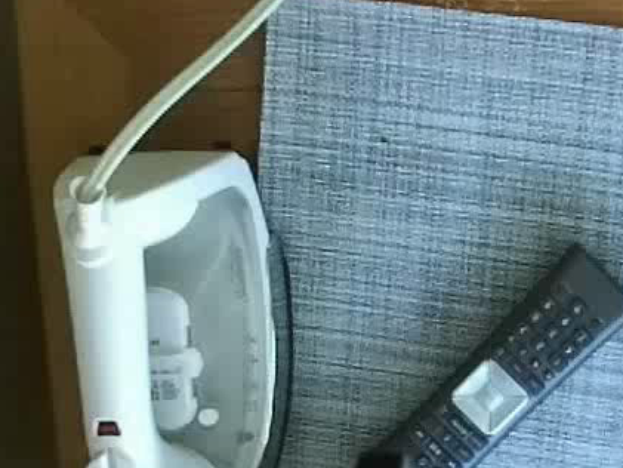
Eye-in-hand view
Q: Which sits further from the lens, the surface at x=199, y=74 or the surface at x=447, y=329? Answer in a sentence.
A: For the surface at x=447, y=329 versus the surface at x=199, y=74, the deeper object is the surface at x=447, y=329.
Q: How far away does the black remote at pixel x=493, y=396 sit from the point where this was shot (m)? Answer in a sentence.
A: In camera coordinates, the black remote at pixel x=493, y=396 has a depth of 0.598 metres.
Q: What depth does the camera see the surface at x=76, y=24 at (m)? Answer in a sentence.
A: The surface at x=76, y=24 lies at roughly 0.666 metres from the camera.
